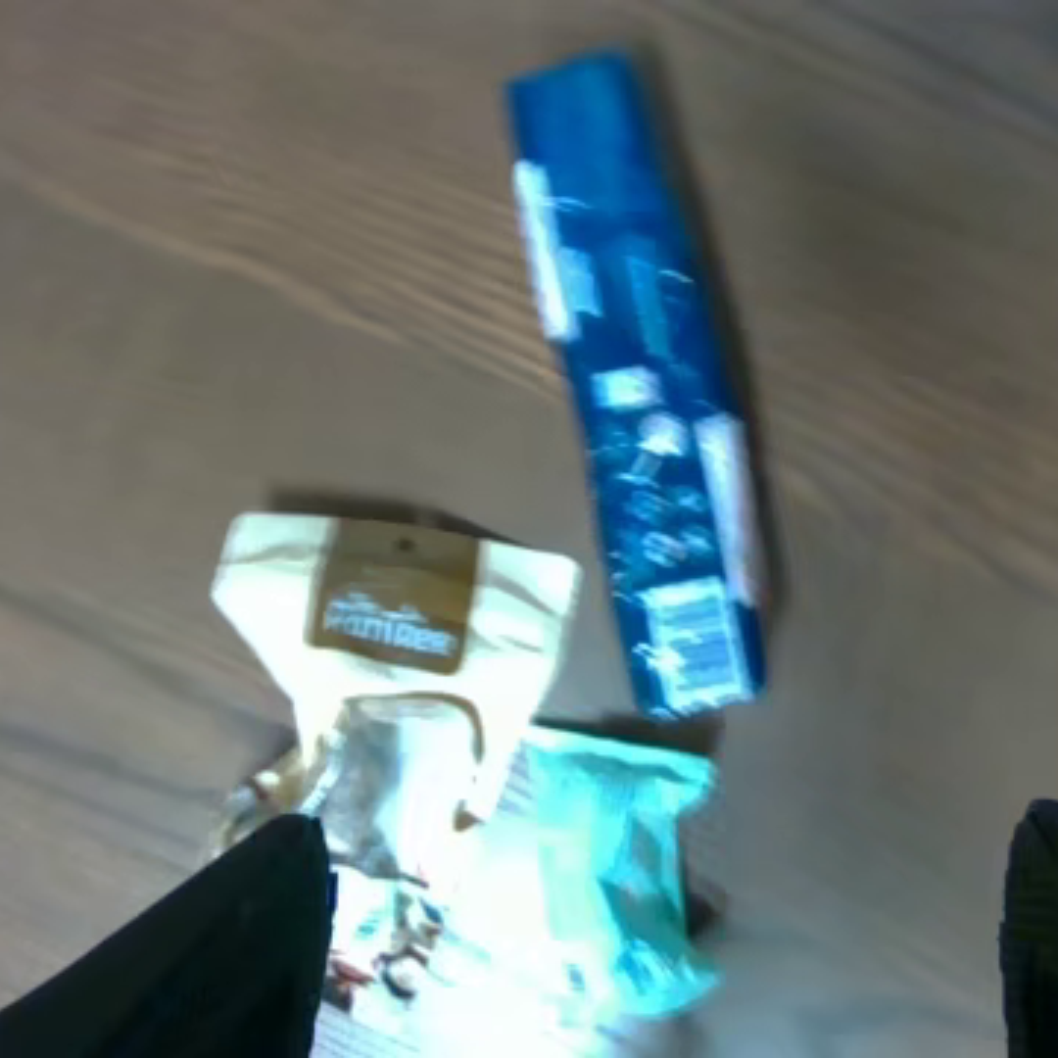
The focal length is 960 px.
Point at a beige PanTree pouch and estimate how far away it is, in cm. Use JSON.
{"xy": [398, 618], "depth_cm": 41.2}
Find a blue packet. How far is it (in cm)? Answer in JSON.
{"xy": [627, 318], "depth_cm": 38.4}
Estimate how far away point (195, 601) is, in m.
0.46
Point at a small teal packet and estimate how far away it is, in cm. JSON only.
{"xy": [615, 789], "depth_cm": 40.4}
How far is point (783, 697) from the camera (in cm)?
43.8
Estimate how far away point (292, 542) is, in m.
0.42
